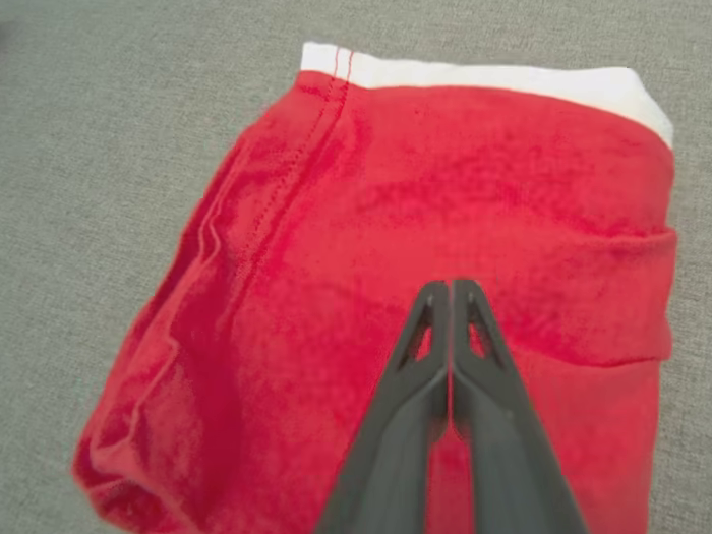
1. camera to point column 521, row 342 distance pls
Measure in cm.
Depth: 13.9 cm.
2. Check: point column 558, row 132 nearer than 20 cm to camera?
yep
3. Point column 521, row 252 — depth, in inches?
Approximately 5.8 in.
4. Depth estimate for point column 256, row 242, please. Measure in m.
Roughly 0.165 m.
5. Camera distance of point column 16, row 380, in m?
It's 0.238 m away.
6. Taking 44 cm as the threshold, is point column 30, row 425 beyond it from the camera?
nope
